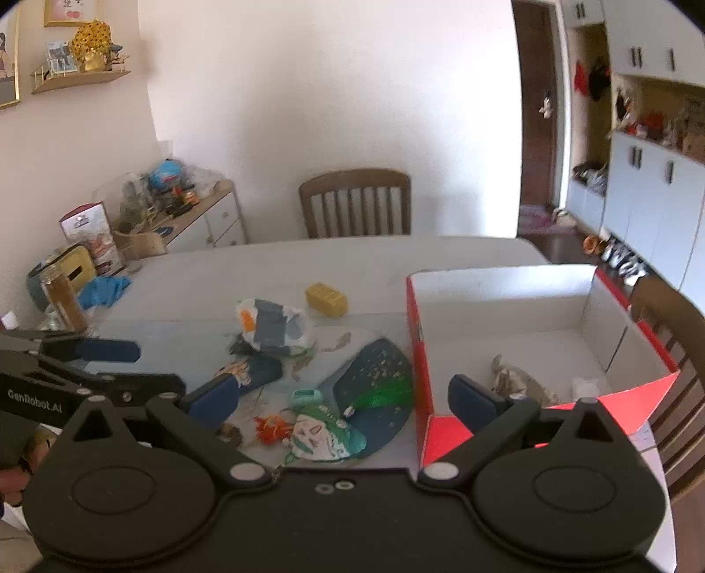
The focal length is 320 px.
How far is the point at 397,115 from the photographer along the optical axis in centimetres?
114.6

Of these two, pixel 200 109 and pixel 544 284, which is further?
pixel 200 109

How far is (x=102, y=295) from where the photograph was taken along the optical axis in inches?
25.69

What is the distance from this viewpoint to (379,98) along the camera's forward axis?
110.8 centimetres

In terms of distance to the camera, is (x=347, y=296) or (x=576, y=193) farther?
(x=576, y=193)

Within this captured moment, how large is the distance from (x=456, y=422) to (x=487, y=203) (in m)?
1.339

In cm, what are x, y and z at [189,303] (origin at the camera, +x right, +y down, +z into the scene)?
(-31.1, 0.4, 61.0)

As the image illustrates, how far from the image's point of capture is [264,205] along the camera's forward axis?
1.406 m

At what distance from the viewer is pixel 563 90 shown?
6.380ft

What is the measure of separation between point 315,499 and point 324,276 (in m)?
0.586

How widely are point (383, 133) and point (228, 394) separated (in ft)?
4.288

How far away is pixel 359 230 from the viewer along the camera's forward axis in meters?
1.379

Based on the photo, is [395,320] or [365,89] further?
[365,89]

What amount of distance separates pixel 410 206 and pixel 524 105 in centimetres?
212.7

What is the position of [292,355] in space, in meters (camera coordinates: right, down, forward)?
(-0.073, 0.077, 0.455)

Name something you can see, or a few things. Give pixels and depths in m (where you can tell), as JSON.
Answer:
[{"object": "blue cloth", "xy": [103, 291], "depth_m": 0.654}, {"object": "brown jar", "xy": [63, 300], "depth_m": 0.487}, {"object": "red box", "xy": [418, 353]}, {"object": "painted face mask", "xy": [317, 434], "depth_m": 0.299}, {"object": "yellow block", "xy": [325, 300], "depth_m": 0.507}]

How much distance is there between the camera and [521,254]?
613mm

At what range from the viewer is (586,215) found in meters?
2.193
